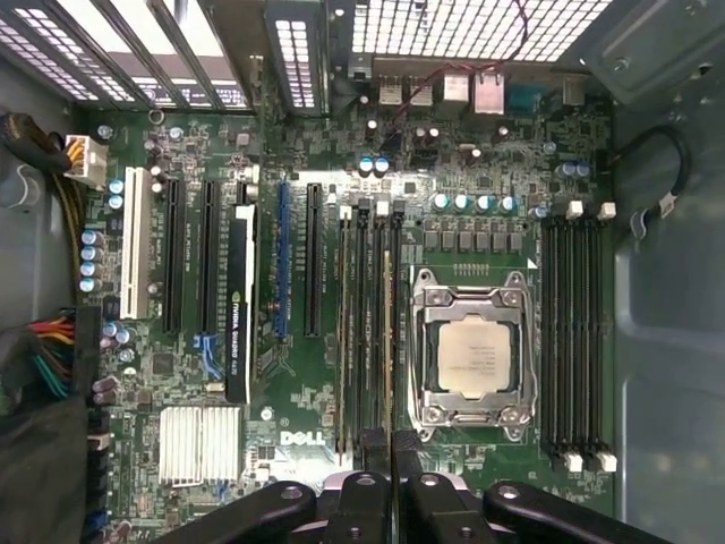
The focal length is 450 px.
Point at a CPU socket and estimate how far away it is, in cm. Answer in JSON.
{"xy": [471, 379], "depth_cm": 26.5}
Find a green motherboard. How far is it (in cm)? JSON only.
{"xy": [341, 312], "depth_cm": 26.8}
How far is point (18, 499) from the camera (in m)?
0.186
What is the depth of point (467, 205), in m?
0.275
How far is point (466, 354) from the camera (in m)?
0.265
